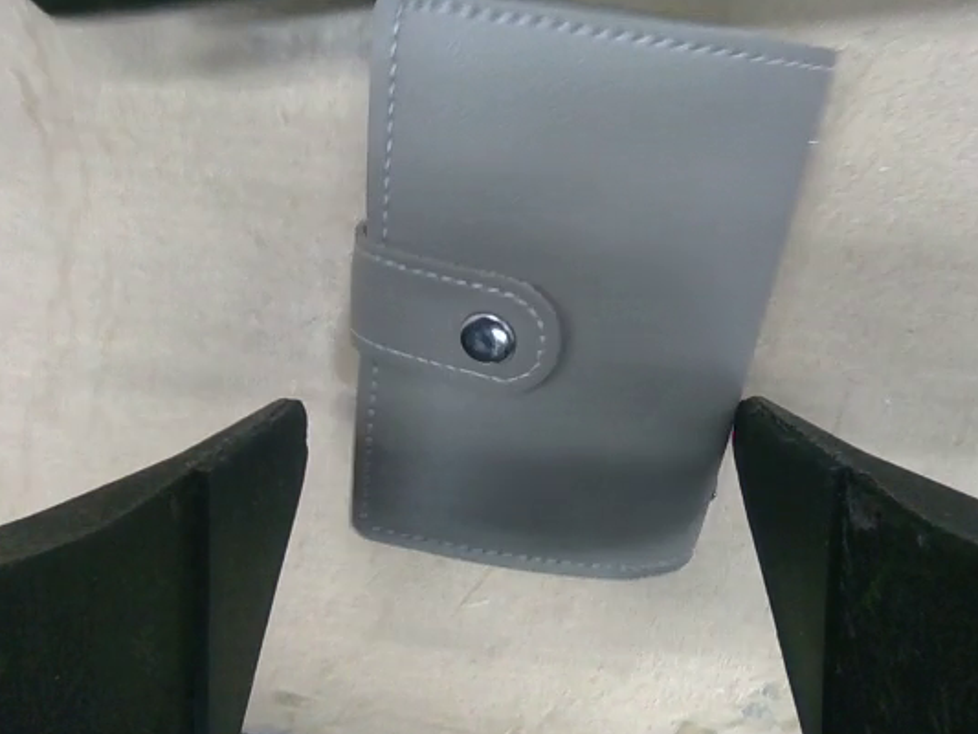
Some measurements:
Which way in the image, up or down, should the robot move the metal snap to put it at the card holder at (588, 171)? up
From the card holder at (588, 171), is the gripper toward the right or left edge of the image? left
